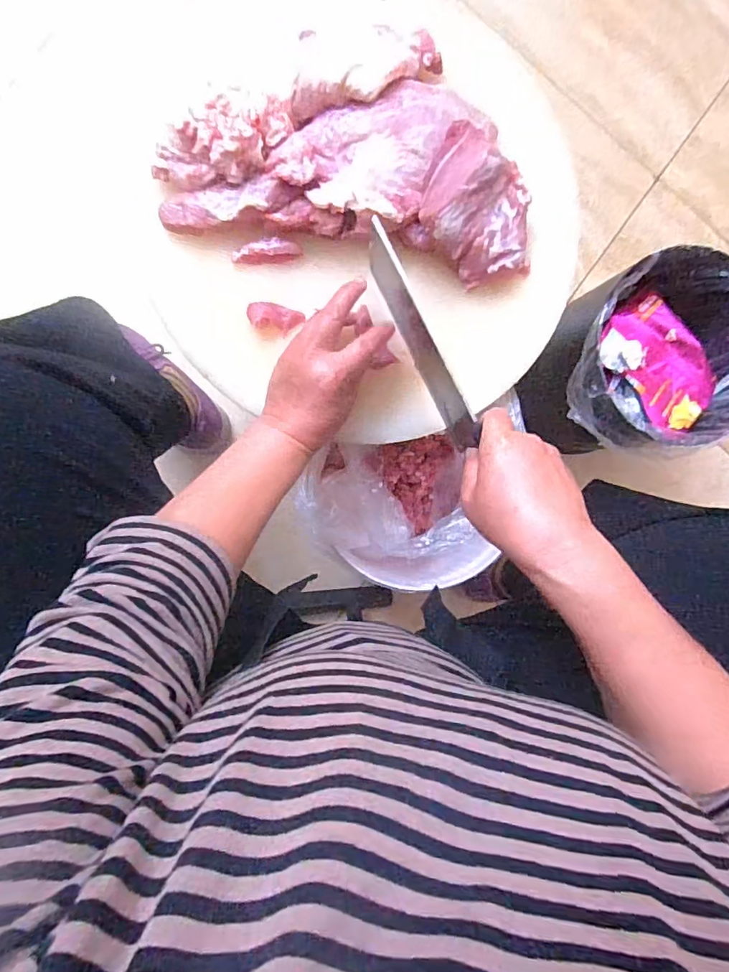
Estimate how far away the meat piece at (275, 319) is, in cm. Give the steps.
Opposite edges: (247, 306), (303, 323)
True size ≈ 5.2 cm
Size in the image = √((303 − 247)² + (323 − 306)²) = 59 px
Focal length ≈ 510 px
Distance from the camera = focal length × true size / size in the image = 510 × 5.2 / 59 = 44.9 cm
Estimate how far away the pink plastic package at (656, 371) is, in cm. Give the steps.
Opposite edges: (613, 313), (701, 415)
True size ≈ 15.8 cm
Size in the image = √((701 − 613)² + (415 − 313)²) = 135 px
Distance from the camera = focal length × true size / size in the image = 510 × 15.8 / 135 = 59.7 cm
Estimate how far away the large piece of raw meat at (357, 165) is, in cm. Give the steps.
Opposite edges: (162, 135), (529, 202)
True size ≈ 31.7 cm
Size in the image = √((529 − 162)² + (202 − 135)²) = 373 px
Distance from the camera = focal length × true size / size in the image = 510 × 31.7 / 373 = 43.3 cm
